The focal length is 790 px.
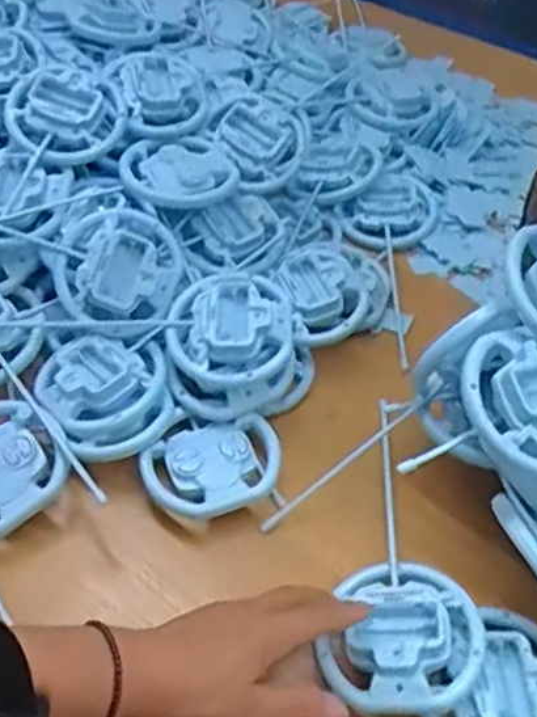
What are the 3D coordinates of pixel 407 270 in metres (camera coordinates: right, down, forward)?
(0.139, -0.088, 0.786)

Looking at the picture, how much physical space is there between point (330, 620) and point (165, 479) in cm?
19.3

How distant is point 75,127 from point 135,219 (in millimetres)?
100

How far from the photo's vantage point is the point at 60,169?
653 millimetres

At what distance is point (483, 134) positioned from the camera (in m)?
0.904

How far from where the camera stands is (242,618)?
44.6 cm

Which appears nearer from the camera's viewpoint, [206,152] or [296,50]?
[206,152]

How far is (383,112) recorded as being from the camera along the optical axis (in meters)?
0.881

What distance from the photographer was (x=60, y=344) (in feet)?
2.092

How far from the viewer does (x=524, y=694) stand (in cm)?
49.5

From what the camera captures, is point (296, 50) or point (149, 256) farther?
point (296, 50)

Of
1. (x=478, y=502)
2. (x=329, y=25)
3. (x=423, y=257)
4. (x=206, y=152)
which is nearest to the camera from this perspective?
(x=478, y=502)

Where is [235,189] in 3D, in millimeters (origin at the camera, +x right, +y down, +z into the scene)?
(-29, -149, 685)

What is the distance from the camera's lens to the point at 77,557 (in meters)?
0.578

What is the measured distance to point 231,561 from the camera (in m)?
0.608

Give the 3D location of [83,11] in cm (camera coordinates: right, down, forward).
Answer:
(-19.6, -36.8, 80.2)

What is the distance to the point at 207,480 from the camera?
57.9 centimetres

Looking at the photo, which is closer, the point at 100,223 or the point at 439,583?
the point at 439,583

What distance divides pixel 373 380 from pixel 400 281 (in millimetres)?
143

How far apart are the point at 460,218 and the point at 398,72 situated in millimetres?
269

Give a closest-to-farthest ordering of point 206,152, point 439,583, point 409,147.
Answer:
point 439,583
point 206,152
point 409,147

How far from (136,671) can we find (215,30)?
734mm

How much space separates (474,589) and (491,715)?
136 mm
